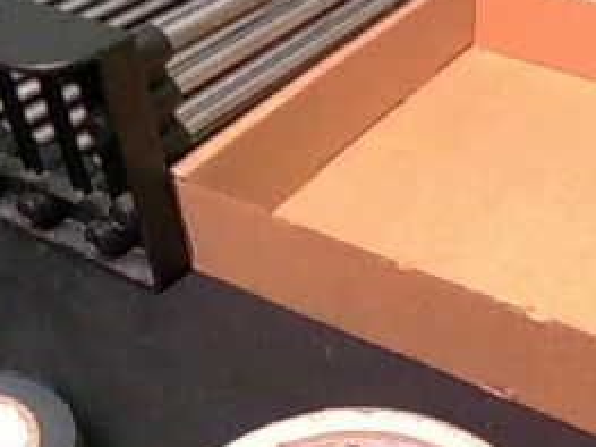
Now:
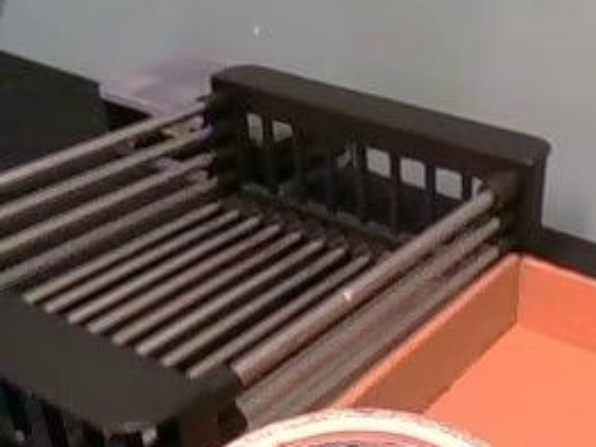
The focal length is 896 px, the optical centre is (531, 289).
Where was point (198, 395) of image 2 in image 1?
[120, 41]
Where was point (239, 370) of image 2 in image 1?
[166, 31]
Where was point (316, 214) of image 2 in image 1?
out of view
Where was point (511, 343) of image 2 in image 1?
[468, 63]
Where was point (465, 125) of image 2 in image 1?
out of view
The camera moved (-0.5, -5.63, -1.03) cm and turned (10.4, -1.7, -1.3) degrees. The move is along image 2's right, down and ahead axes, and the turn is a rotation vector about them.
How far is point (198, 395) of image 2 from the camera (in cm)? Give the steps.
Match in image 1: (120, 41)
Lens distortion: small
Corrected for the turn = (120, 41) rotated by (-10.4, 1.7, 1.3) degrees = (168, 203)
Disparity in y = 203 - 395 = -192 px
Pixels from centre = 203 - 289 = -86 px
Depth = (focal length · move down - pixels from centre · move ahead) / disparity = (896 · (-5.63) - (-86) · (-1.03)) / (-192) = (-5044.48 - 88.58) / (-192) = -5133.06 / (-192) = 26.7 cm
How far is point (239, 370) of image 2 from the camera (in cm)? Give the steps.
Match in image 1: (166, 31)
Lens distortion: small
Corrected for the turn = (166, 31) rotated by (-10.4, 1.7, 1.3) degrees = (213, 195)
Disparity in y = 195 - 370 = -175 px
Pixels from centre = 195 - 289 = -94 px
Depth = (focal length · move down - pixels from centre · move ahead) / disparity = (896 · (-5.63) - (-94) · (-1.03)) / (-175) = (-5044.48 - 96.82) / (-175) = -5141.3 / (-175) = 29.4 cm
